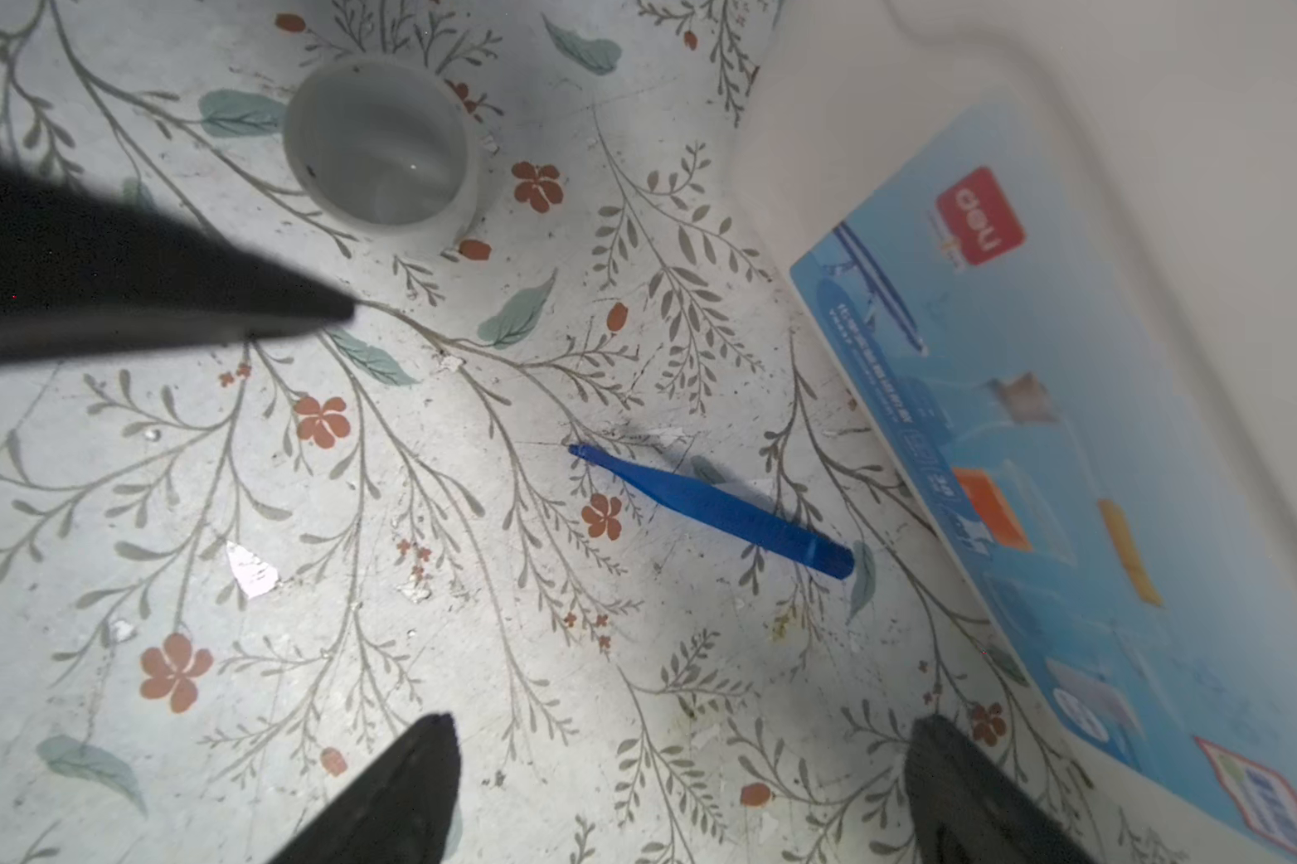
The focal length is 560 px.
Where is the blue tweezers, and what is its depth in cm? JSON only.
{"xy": [711, 509], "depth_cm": 17.9}
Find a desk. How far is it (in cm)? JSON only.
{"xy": [177, 548], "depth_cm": 15.6}
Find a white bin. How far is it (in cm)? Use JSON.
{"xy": [1211, 202], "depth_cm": 7.1}
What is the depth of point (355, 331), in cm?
17.0
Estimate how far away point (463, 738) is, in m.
0.169
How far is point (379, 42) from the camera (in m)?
0.177
